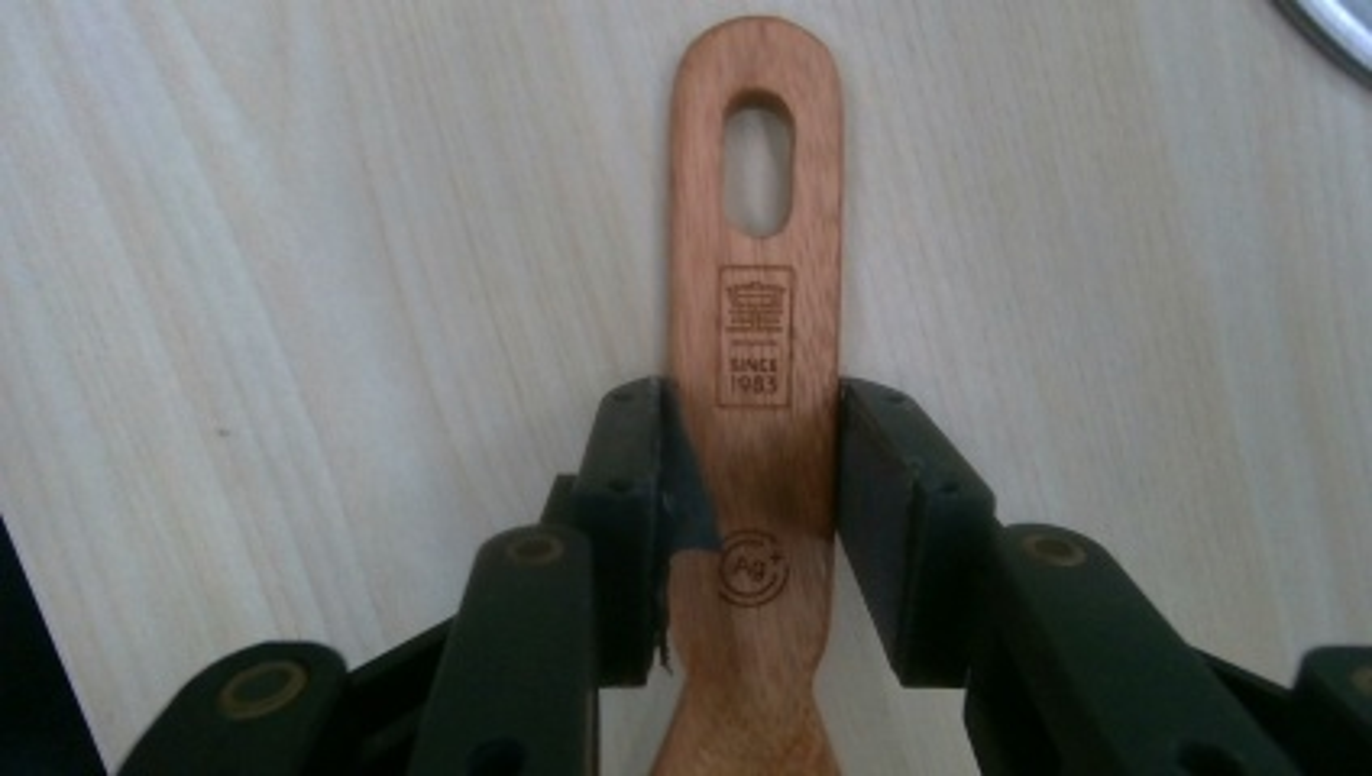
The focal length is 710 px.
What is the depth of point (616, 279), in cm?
11.2
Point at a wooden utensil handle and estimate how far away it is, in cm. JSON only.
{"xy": [755, 244], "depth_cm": 9.0}
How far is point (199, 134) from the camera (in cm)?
10.9
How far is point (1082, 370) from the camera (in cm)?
11.7
